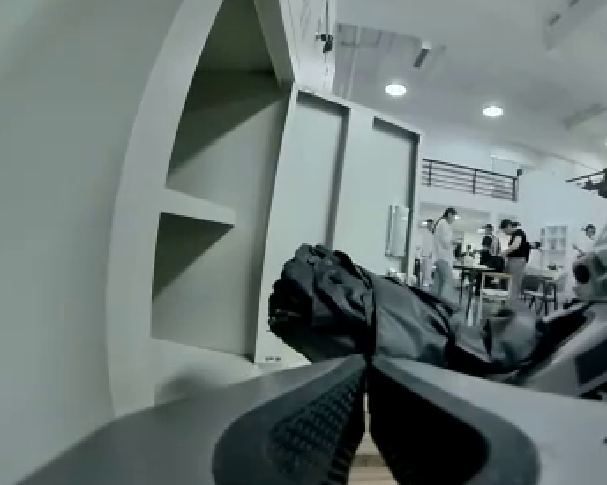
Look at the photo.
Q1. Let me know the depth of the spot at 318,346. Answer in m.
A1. 0.166 m

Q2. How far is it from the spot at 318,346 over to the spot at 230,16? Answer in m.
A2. 0.360 m

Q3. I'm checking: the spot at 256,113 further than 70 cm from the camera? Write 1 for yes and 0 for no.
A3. 0

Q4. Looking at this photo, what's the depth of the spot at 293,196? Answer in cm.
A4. 39.8 cm

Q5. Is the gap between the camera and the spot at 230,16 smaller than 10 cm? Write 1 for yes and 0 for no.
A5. 0

